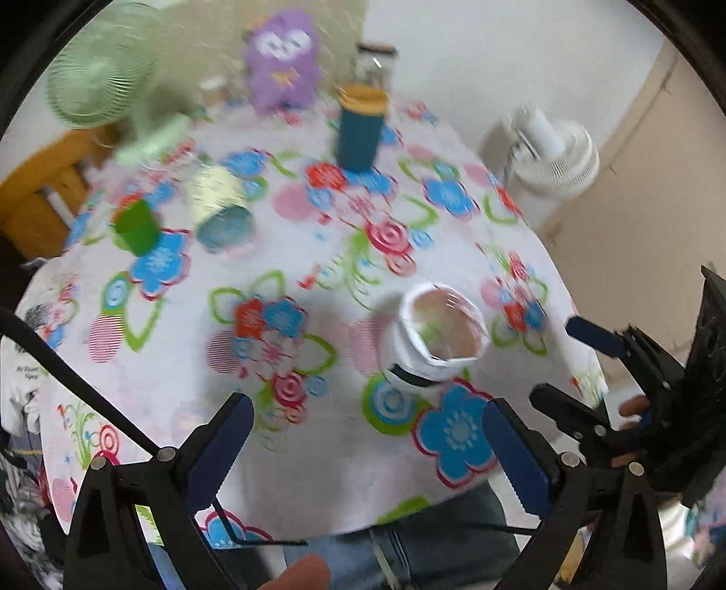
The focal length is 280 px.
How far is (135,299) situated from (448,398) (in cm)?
32.7

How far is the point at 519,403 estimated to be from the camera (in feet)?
0.77

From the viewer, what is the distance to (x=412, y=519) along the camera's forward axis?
0.30m

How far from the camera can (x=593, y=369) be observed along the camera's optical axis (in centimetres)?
26.5

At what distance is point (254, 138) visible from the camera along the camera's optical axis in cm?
35.3

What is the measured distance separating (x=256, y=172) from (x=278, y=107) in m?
0.22

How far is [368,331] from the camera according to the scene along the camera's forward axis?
0.801 feet

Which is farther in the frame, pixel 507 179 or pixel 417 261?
pixel 507 179

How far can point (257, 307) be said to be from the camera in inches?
9.40

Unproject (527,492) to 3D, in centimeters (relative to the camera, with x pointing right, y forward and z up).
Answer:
(5.2, 6.5, -5.7)

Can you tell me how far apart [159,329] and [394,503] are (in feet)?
0.85

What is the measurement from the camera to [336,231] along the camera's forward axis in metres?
0.29

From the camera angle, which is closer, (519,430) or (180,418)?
(519,430)

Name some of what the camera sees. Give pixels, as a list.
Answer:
- cup (435, 336)

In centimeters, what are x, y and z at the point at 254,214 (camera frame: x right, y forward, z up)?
(-12.6, 28.3, 11.5)

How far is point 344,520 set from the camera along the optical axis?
0.571ft

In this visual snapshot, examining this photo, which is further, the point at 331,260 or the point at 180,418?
the point at 331,260

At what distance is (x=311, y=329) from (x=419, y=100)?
60.7 centimetres
